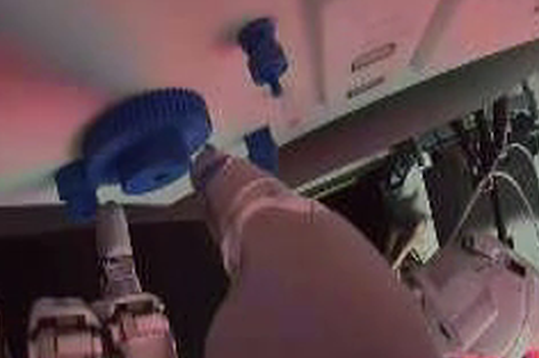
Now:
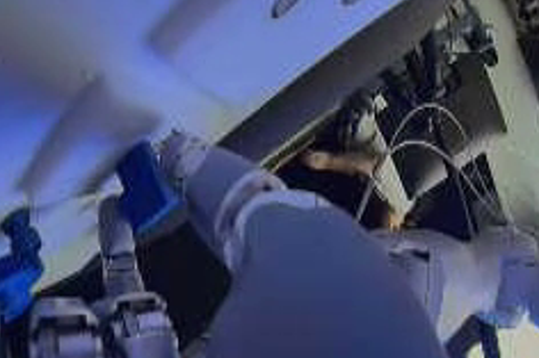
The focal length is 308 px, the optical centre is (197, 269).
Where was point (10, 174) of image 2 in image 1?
out of view
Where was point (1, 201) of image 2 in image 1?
out of view
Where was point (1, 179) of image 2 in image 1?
out of view
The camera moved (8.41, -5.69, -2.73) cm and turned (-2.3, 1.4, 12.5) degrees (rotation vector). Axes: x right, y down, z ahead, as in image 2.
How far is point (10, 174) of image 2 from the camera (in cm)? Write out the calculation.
In image 1: out of view, so can't triangulate
Depth by eye ≈ 9.1 cm
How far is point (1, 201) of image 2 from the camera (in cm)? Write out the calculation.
In image 1: out of view, so can't triangulate
Depth by eye ≈ 10.0 cm
